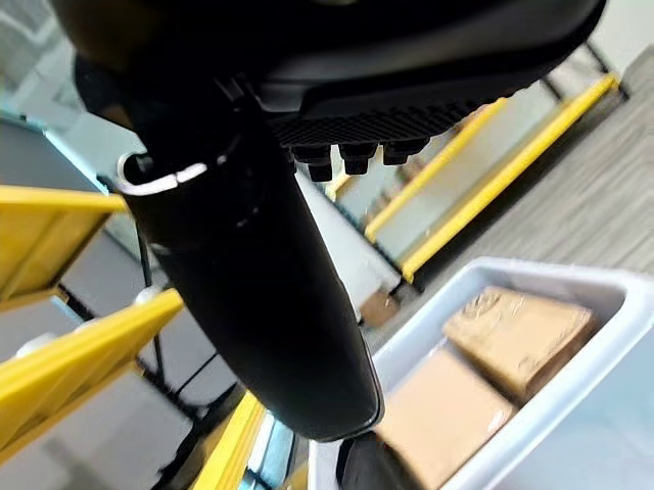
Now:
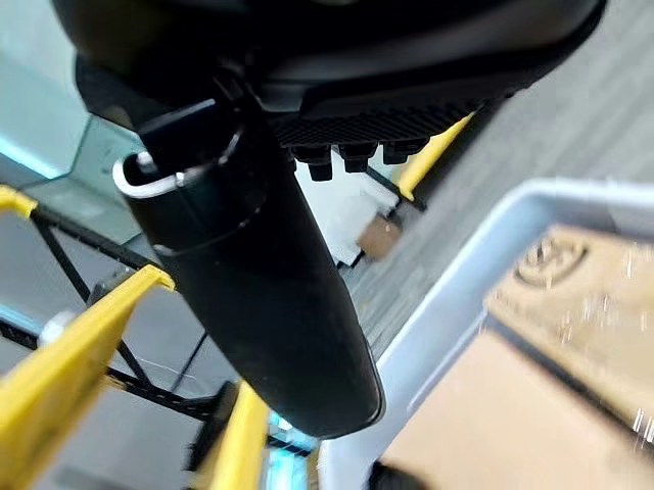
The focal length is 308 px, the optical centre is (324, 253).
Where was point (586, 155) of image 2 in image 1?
[547, 266]
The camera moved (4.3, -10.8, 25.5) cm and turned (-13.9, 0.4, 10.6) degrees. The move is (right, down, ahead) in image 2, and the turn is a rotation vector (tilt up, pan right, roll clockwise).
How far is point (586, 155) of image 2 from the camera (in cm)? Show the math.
Match in image 1: (547, 266)
Lens distortion: small
Corrected for the turn = (547, 266) rotated by (13.9, -0.4, -10.6) degrees = (543, 148)
Disparity in x = 543 - 586 = -43 px
Pixels from centre = 543 - 324 = 219 px
Depth = (focal length * move right - pixels from centre * move ahead) / disparity = (308 * 4.3 - 219 * 25.5) / (-43) = (1324.4 - 5584.5) / (-43) = -4260.1 / (-43) = 99.1 cm
